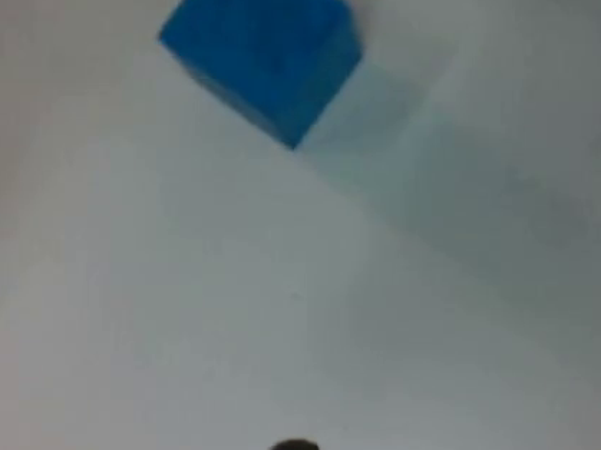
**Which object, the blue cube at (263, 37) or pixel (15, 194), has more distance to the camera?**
pixel (15, 194)

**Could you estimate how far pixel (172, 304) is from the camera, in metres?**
0.341 metres

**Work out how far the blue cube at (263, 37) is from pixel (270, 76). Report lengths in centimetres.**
1.4 centimetres

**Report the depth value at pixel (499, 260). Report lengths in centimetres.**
32.6 centimetres

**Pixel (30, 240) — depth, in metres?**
0.355 metres

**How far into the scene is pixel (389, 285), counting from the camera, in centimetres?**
33.0 centimetres

